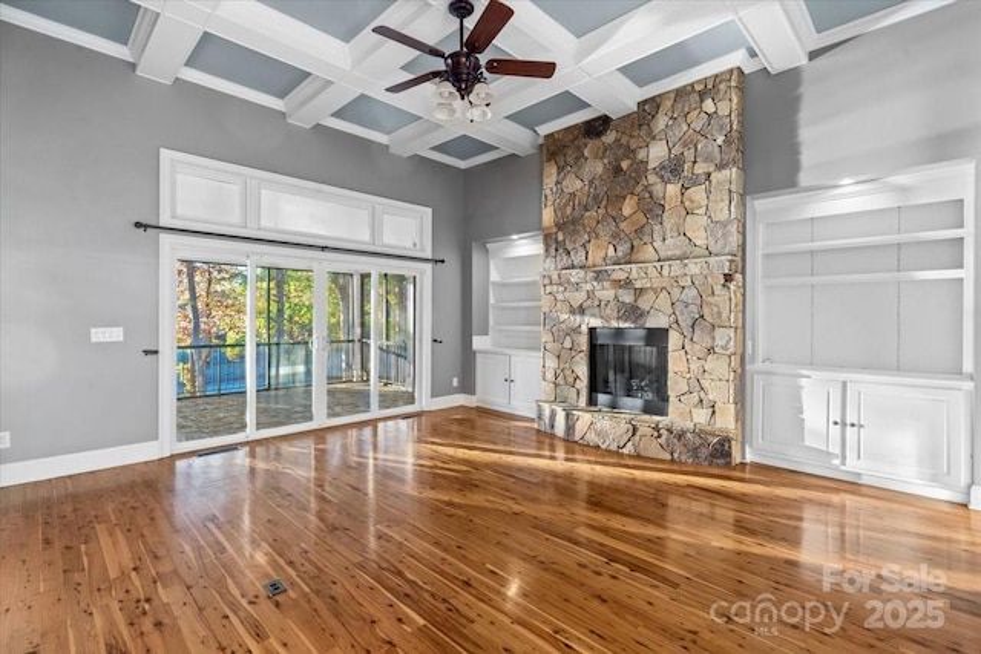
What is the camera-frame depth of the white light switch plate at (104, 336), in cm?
439.1
